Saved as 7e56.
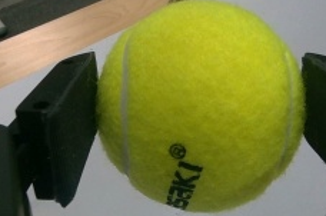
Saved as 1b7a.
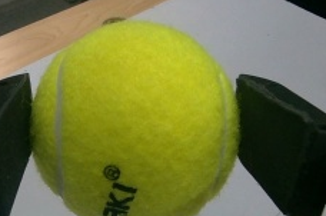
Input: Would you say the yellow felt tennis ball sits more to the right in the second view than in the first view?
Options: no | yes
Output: no
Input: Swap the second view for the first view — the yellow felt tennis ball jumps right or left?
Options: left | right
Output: right
